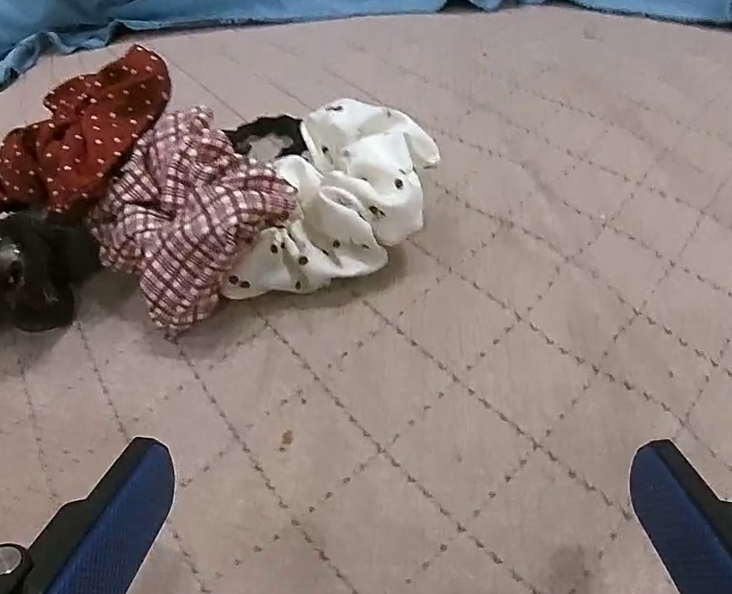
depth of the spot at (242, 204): 16.6 centimetres
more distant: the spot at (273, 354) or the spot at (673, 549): The spot at (273, 354)
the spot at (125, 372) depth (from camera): 19.1 centimetres
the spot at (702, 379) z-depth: 15.2 centimetres
